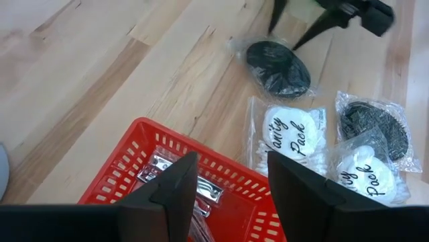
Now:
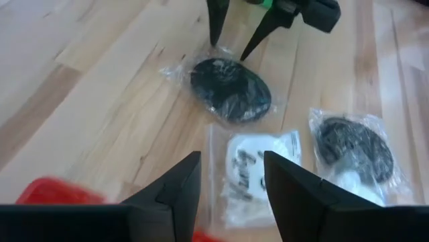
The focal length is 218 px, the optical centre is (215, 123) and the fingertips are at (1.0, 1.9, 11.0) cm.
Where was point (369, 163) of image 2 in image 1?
[385, 142]
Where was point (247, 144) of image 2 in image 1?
[282, 115]
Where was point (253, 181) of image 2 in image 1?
[284, 142]
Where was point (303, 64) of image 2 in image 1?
[337, 52]
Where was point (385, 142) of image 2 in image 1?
[403, 127]
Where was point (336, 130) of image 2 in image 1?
[359, 112]
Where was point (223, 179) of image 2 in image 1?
[259, 140]
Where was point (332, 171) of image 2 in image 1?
[350, 144]
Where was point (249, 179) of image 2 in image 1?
[282, 141]
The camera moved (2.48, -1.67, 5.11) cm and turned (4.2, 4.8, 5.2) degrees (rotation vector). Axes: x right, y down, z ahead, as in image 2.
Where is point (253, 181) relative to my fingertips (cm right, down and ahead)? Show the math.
Same point in image 1: (284, 142)
Lens distortion: small
Corrected for the turn = (284, 142) rotated by (-4.2, -4.8, -5.2) degrees = (267, 152)
Parallax in y = 152 - 181 = -29 px
Pixels from centre = 152 - 123 = 29 px
Depth = (focal length · move down - pixels from centre · move ahead) / parallax = (218 · (-1.67) - 29 · 5.11) / (-29) = (-364.06 - 148.19) / (-29) = -512.25 / (-29) = 17.7 cm
Right of the camera = (x - centre x) · depth / focal length = (253 - 215) · 17.7 / 218 = 3.1 cm
Down from the camera = (y - centre y) · depth / focal length = (181 - 123) · 17.7 / 218 = 4.7 cm
Offset = (right, down, depth) - fingertips = (3.1, 4.7, 17.7) - (1.0, 1.9, 11.0) = (2.1, 2.8, 6.7) cm
If I closed now, would that point be between the fingertips? no
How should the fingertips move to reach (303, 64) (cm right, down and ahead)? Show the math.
Same point in image 1: (337, 52)
Lens distortion: small
Corrected for the turn = (337, 52) rotated by (-4.2, -4.8, -5.2) degrees = (306, 63)
Parallax in x = 306 - 303 = 3 px, too small to triangulate
Depth ≈ 30.6 cm
Right of the camera = (x - centre x) · depth / focal length = (303 - 215) · 30.6 / 218 = 12.4 cm
Down from the camera = (y - centre y) · depth / focal length = (64 - 123) · 30.6 / 218 = -8.3 cm
Offset = (right, down, depth) - fingertips = (12.4, -8.3, 30.6) - (1.0, 1.9, 11.0) = (11.4, -10.2, 19.6) cm
If I closed now, would that point be between the fingertips? no
